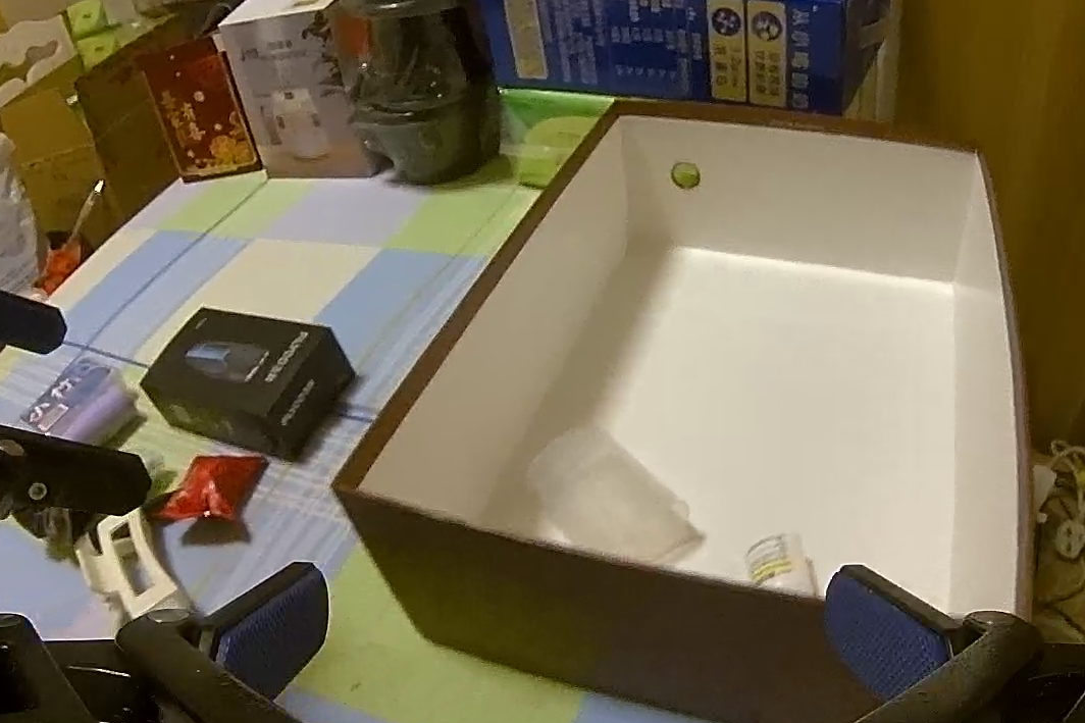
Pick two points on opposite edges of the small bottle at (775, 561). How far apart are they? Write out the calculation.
True size ≈ 3.2 cm
Opposite edges: (745, 557), (813, 567)
Size in pixels = sqrt((813 - 745)^2 + (567 - 557)^2) = 69 px
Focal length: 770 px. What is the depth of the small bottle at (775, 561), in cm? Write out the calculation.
Distance from the camera = focal length * true size / size in pixels = 770 * 3.2 / 69 = 35.7 cm
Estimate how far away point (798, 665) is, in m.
0.245
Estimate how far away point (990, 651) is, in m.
0.077
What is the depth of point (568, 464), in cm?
41.0
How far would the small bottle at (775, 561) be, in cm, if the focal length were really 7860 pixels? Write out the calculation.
Distance from the camera = focal length * true size / size in pixels = 7860 * 3.2 / 69 = 364.5 cm
